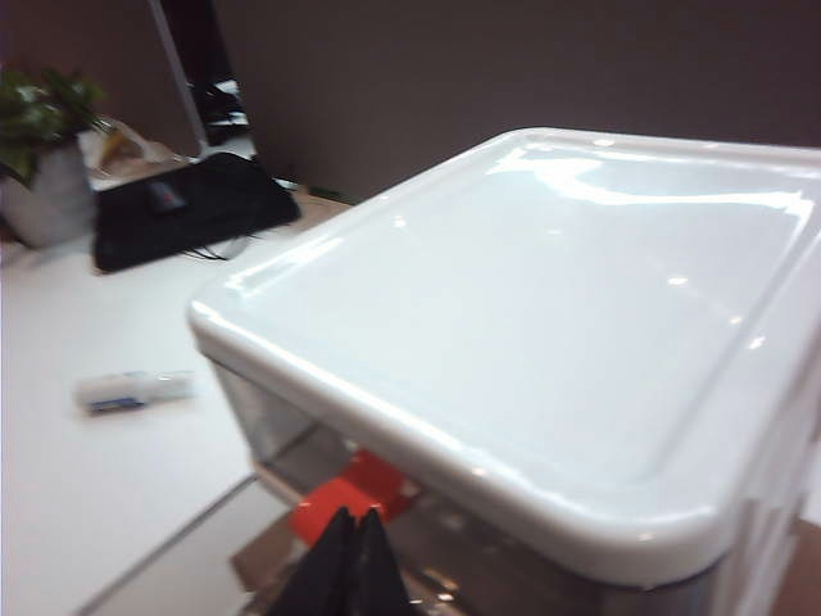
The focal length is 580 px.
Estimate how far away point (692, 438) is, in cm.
9.1
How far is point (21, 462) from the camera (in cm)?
49.7
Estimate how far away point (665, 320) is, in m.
0.118
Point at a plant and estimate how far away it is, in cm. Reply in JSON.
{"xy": [44, 114], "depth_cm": 80.7}
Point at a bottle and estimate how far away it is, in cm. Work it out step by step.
Position in the image: (126, 390)
Edges: (74, 396), (191, 382)
Size in the image = √((191 − 74)² + (396 − 382)²) = 118 px
True size ≈ 10.2 cm
Depth = focal length × true size / size in the image = 580 × 10.2 / 118 = 50.1 cm
